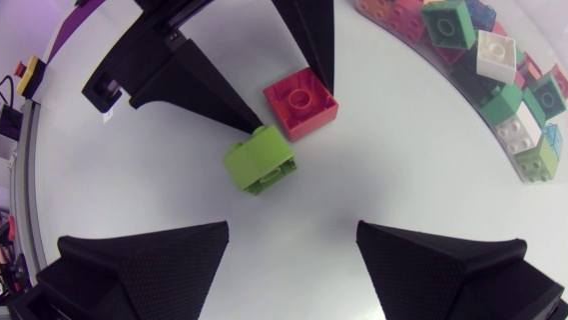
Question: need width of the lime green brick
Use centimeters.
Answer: Around 3.2 cm

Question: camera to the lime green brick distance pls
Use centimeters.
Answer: Around 10.7 cm

